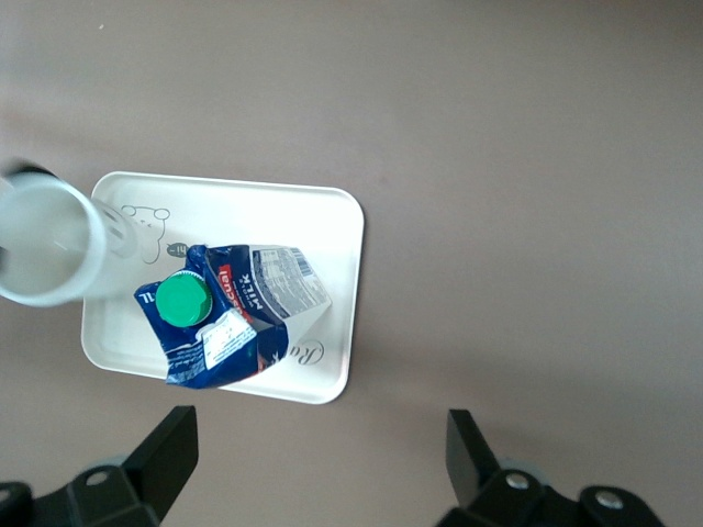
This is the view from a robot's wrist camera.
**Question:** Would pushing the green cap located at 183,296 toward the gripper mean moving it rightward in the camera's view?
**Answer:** Yes

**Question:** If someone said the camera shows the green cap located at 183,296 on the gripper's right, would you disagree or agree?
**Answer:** Disagree

